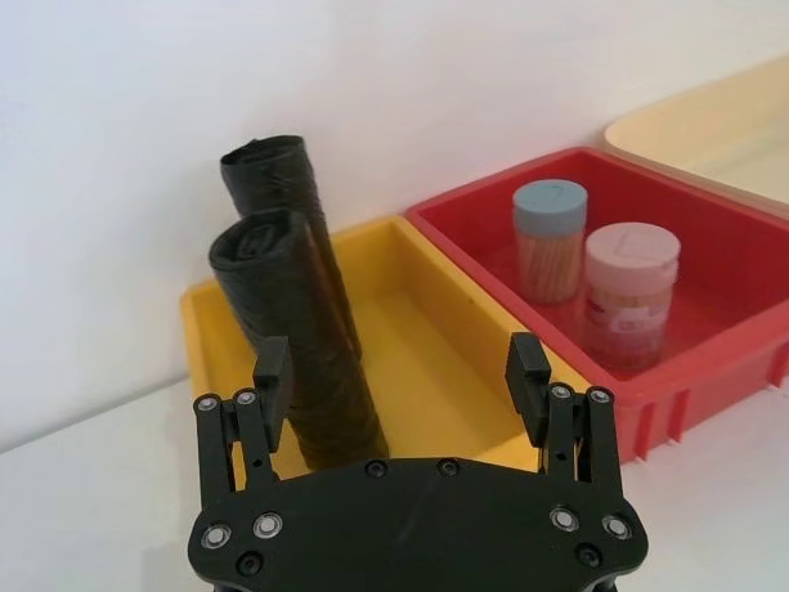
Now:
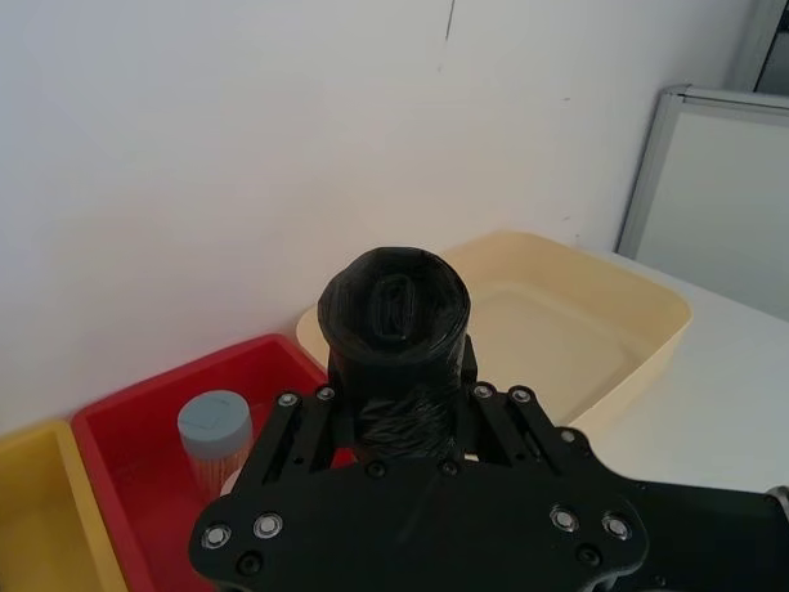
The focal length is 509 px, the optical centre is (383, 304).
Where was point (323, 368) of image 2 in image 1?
[649, 166]
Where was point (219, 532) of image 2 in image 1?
on the gripper
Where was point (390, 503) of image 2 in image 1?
on the gripper
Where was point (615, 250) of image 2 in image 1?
out of view
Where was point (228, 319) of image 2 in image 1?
[538, 125]
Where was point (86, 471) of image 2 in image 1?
[435, 246]
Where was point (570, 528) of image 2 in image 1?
on the gripper
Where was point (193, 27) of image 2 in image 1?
out of view
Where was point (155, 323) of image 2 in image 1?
[478, 120]
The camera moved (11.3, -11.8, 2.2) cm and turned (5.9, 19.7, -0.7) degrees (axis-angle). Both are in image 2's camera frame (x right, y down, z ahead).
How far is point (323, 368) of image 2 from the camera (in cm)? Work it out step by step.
Same point in image 1: (649, 166)
Lens distortion: small
With the camera's turn undone = (649, 166) rotated by (-5.9, -19.7, 0.7) degrees = (452, 235)
Shift in y = 235 - 368 = -133 px
Pixels from centre = 235 - 304 = -69 px
Depth = (focal length * move down - pixels from centre * move ahead) / shift = (509 * (-11.8) - (-69) * 2.2) / (-133) = (-6006.2 - (-151.8)) / (-133) = -5854.4 / (-133) = 44.0 cm
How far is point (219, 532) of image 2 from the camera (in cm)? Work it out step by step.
Same point in image 1: it moves with the camera, so can't triangulate
Depth: about 10.3 cm
